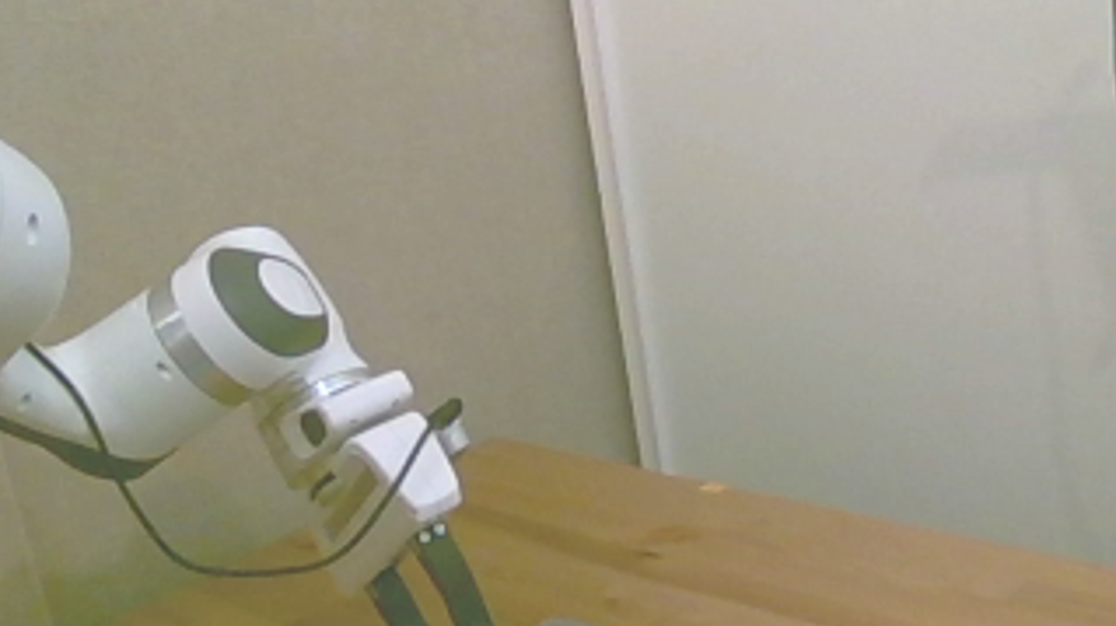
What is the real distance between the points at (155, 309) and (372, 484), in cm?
17.5
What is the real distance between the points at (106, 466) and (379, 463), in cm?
17.3
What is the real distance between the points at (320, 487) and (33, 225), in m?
0.33
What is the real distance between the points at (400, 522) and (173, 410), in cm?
15.8
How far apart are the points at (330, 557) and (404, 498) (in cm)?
17.3
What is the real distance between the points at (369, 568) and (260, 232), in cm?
24.6
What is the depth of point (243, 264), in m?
0.87
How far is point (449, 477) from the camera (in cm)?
88.0
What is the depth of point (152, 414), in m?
0.86
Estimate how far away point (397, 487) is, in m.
0.87
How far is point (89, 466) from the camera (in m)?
0.86
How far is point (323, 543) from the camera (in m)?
1.00
